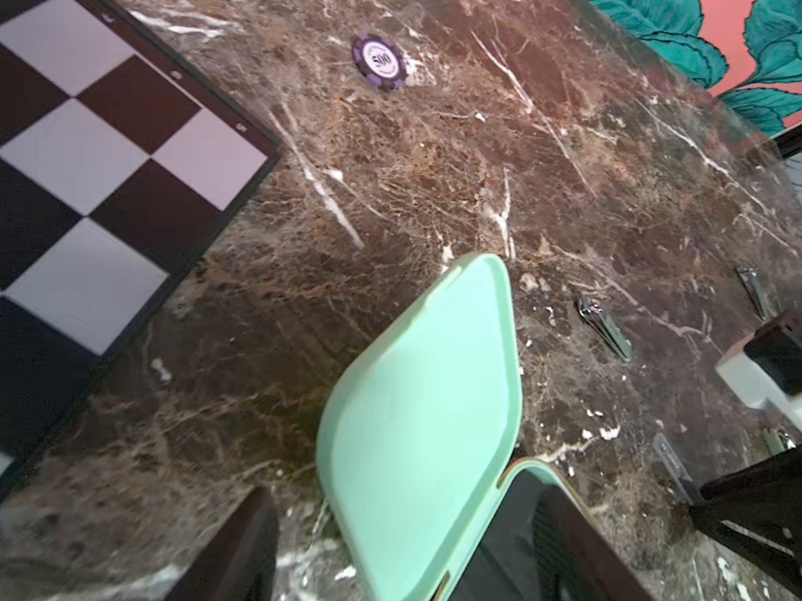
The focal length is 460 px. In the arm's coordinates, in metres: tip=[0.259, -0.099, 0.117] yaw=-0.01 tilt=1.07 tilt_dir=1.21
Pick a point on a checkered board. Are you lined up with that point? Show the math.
Checkered board: at (9, 166)
Spot straight below the gripper: (256, 512)
Gap right in the picture ≈ -0.102 m
Gap up in the picture ≈ 0.091 m
Picture right, in the arm's axes = (cos(yaw), sin(yaw)) = (cos(-0.01), sin(-0.01)) = (1.000, -0.010)
Picture up, in the arm's axes = (-sin(yaw), cos(yaw)) = (0.010, 1.000)
Move = gap right × picture right + gap up × picture up = -0.102 × (1.000, -0.010) + 0.091 × (0.010, 1.000) = (-0.101, 0.092) m
Target = tip + move = (0.259, -0.099) + (-0.101, 0.092) = (0.158, -0.007) m
Distance to move = √((-0.101)² + 0.092²) = 0.137 m
Lined up (within 0.02 m)? 0.137 ≥ 0.02, so no
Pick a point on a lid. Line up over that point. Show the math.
Lid: at (419, 426)
Spot straight below the gripper: (256, 512)
Gap right in the picture ≈ 0.042 m
Gap up in the picture ≈ 0.026 m
Picture right, in the arm's axes = (cos(yaw), sin(yaw)) = (cos(-0.01), sin(-0.01)) = (1.000, -0.010)
Picture up, in the arm's axes = (-sin(yaw), cos(yaw)) = (0.010, 1.000)
Move = gap right × picture right + gap up × picture up = 0.042 × (1.000, -0.010) + 0.026 × (0.010, 1.000) = (0.042, 0.026) m
Target = tip + move = (0.259, -0.099) + (0.042, 0.026) = (0.301, -0.073) m
Distance to move = √(0.042² + 0.026²) = 0.049 m
Lined up already (within 0.02 m)? 0.049 ≥ 0.02, so no
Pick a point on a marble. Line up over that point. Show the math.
Marble: at (550, 152)
Spot straight below the gripper: (256, 512)
Gap right in the picture ≈ 0.203 m
Gap up in the picture ≈ 0.245 m
Picture right, in the arm's axes = (cos(yaw), sin(yaw)) = (cos(-0.01), sin(-0.01)) = (1.000, -0.010)
Picture up, in the arm's axes = (-sin(yaw), cos(yaw)) = (0.010, 1.000)
Move = gap right × picture right + gap up × picture up = 0.203 × (1.000, -0.010) + 0.245 × (0.010, 1.000) = (0.205, 0.243) m
Target = tip + move = (0.259, -0.099) + (0.205, 0.243) = (0.464, 0.144) m
Distance to move = √(0.205² + 0.243²) = 0.318 m
Lined up already (within 0.02 m)? 0.318 ≥ 0.02, so no
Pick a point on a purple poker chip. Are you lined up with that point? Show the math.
Purple poker chip: at (379, 59)
Spot straight below the gripper: (256, 512)
Gap right in the picture ≈ 0.041 m
Gap up in the picture ≈ 0.246 m
Picture right, in the arm's axes = (cos(yaw), sin(yaw)) = (cos(-0.01), sin(-0.01)) = (1.000, -0.010)
Picture up, in the arm's axes = (-sin(yaw), cos(yaw)) = (0.010, 1.000)
Move = gap right × picture right + gap up × picture up = 0.041 × (1.000, -0.010) + 0.246 × (0.010, 1.000) = (0.043, 0.246) m
Target = tip + move = (0.259, -0.099) + (0.043, 0.246) = (0.302, 0.147) m
Distance to move = √(0.043² + 0.246²) = 0.250 m
Lined up (within 0.02 m)? 0.250 ≥ 0.02, so no
